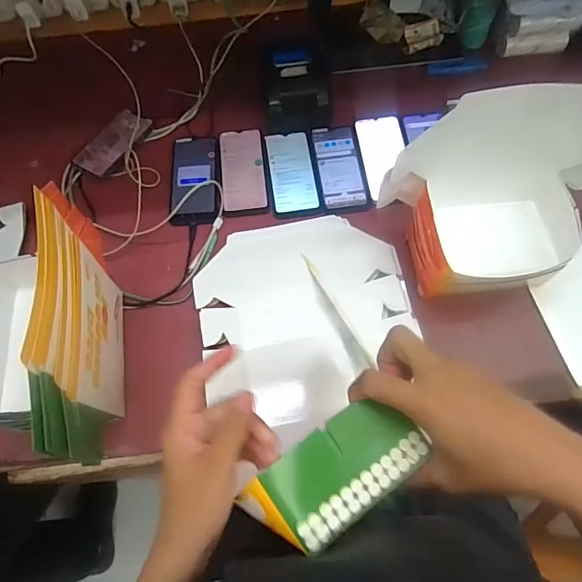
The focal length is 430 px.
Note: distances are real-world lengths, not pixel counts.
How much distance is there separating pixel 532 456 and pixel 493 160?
0.405 metres

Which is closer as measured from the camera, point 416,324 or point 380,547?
point 380,547

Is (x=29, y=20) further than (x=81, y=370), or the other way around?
(x=29, y=20)

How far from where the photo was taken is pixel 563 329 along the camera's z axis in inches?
26.56

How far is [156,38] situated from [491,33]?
2.073 feet

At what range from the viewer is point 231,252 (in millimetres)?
654

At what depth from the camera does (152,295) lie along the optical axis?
0.628 metres

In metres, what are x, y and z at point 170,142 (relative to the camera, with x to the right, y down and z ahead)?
(-0.206, -0.253, 0.736)

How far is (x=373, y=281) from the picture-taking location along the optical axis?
63.0 cm

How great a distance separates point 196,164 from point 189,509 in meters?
0.566

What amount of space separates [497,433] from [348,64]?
0.933 meters

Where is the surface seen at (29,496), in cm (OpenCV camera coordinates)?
(-36.6, 28.7, 60.5)

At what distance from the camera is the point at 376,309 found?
608 mm

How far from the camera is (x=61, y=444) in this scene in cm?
38.6

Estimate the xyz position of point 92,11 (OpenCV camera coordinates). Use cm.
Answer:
(-35.3, -49.7, 76.9)

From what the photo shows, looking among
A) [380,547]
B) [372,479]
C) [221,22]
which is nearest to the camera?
[380,547]

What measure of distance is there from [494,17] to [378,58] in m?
0.244

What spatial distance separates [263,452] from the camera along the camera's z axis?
1.008 ft

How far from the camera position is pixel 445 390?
281mm

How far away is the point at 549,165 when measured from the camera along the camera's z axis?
1.781 ft

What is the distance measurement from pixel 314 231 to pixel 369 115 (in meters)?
0.265

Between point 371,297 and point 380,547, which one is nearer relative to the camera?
point 380,547

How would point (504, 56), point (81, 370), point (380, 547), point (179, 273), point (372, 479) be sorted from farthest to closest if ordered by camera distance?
point (504, 56), point (179, 273), point (81, 370), point (372, 479), point (380, 547)
